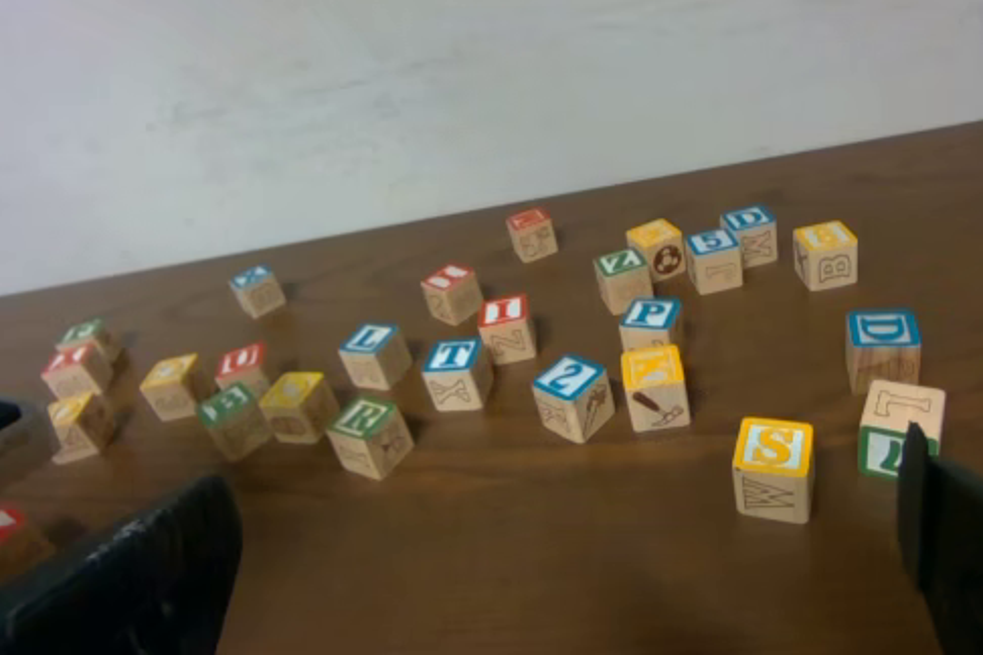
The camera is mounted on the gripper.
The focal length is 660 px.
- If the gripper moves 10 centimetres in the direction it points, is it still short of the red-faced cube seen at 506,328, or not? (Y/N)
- Y
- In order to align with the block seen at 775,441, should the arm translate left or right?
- Relative to the end effector, the block seen at 775,441 falls on the right.
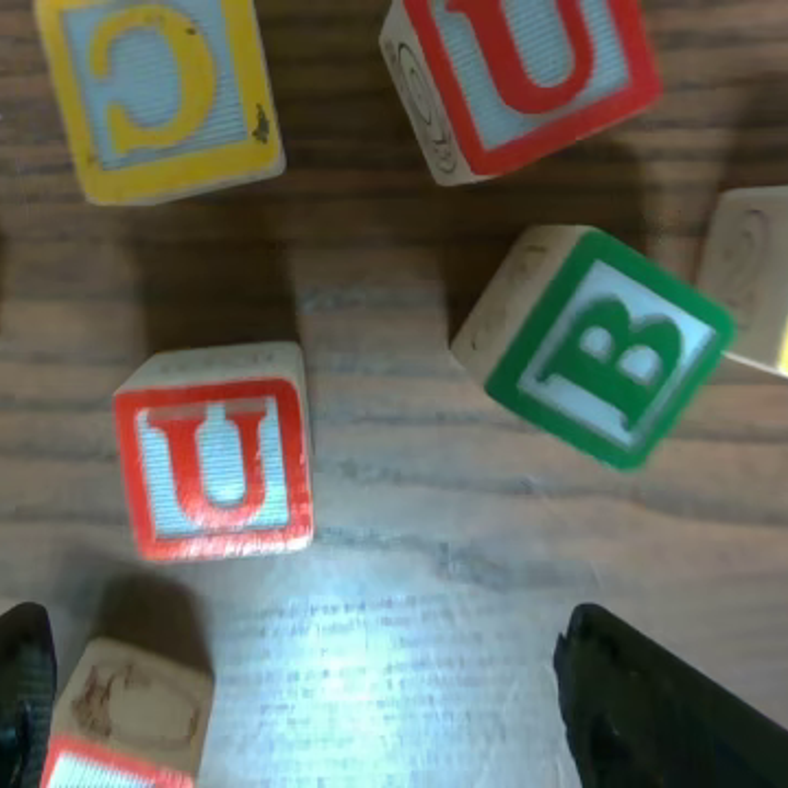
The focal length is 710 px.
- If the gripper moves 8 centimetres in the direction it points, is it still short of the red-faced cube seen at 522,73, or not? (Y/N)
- N
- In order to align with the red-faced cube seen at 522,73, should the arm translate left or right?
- Relative to the end effector, the red-faced cube seen at 522,73 falls on the right.
